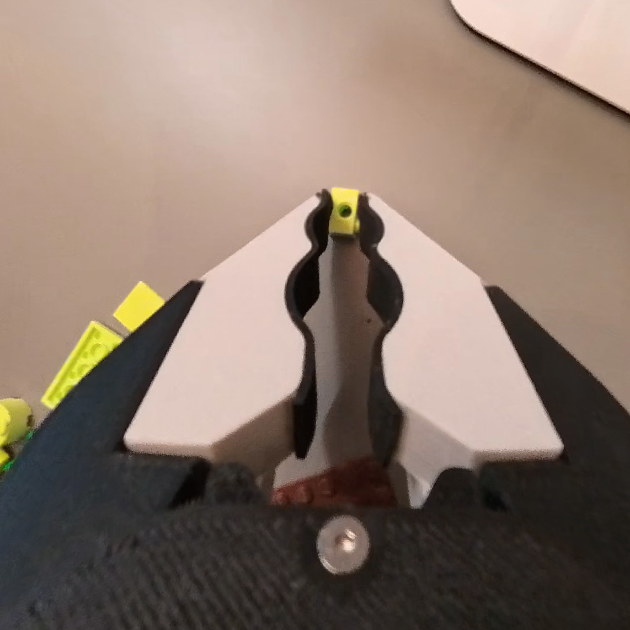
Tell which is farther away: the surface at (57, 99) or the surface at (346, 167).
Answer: The surface at (57, 99).
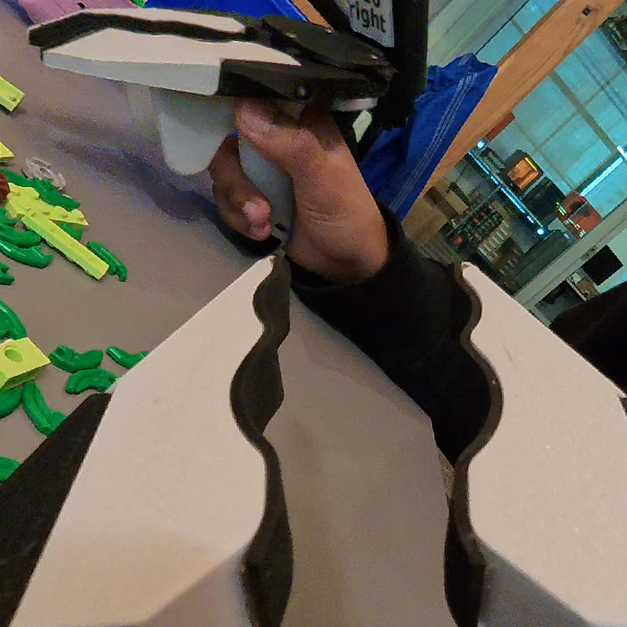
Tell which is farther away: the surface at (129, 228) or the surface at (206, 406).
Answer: The surface at (129, 228).
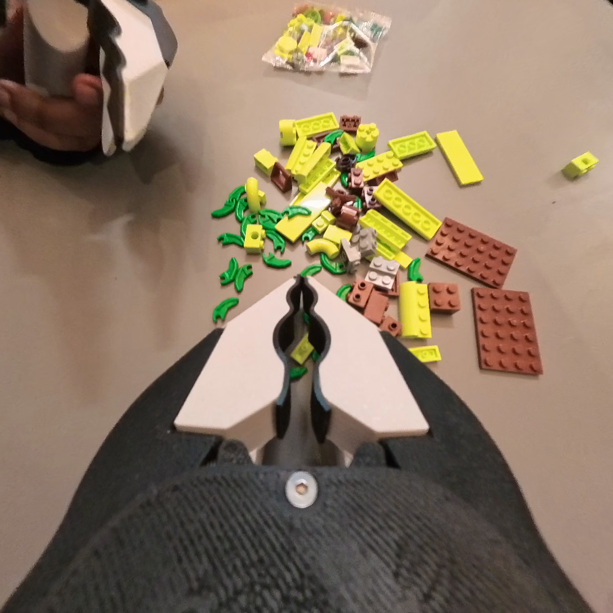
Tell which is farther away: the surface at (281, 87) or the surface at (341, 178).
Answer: The surface at (281, 87).
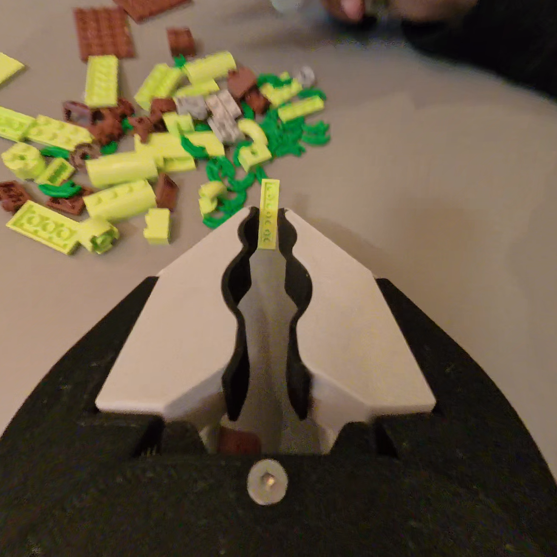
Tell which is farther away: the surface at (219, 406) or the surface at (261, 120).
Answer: The surface at (261, 120).
